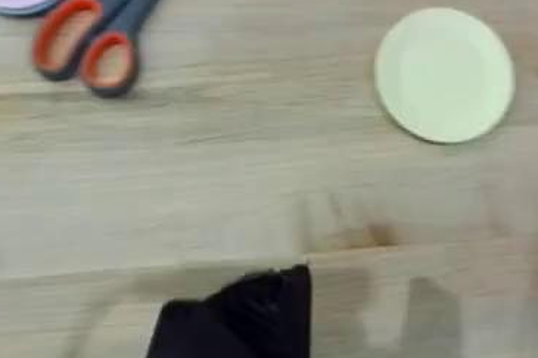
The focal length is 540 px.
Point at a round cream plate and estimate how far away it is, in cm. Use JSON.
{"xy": [444, 72], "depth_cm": 43.8}
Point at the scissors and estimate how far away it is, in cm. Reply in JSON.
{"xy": [120, 6], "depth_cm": 40.8}
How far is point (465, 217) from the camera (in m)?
0.43
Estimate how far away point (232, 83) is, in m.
0.42
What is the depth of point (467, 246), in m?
0.42
